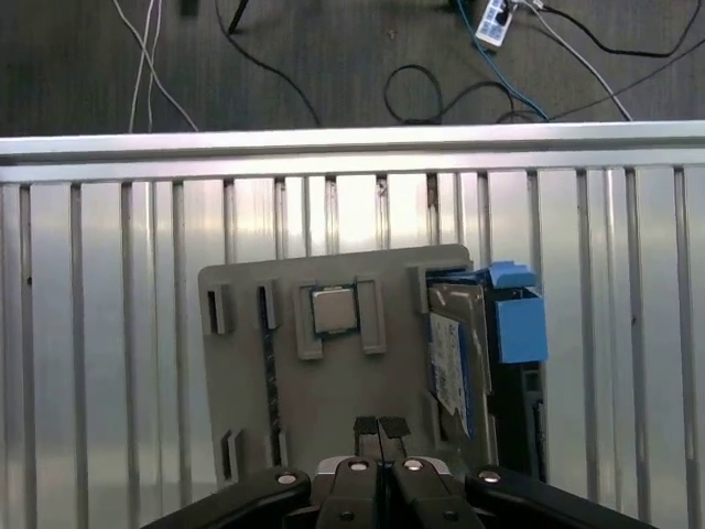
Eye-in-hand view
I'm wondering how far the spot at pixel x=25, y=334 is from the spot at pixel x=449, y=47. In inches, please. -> 47.5 inches
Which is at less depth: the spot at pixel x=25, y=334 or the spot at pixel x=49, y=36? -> the spot at pixel x=25, y=334
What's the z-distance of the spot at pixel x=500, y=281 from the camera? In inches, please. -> 7.1 inches
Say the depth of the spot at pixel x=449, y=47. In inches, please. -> 47.1 inches
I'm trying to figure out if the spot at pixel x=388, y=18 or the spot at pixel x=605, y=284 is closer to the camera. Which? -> the spot at pixel x=605, y=284
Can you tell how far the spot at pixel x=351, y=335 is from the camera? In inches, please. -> 13.0 inches
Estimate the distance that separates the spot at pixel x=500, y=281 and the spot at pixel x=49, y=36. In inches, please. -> 58.4 inches
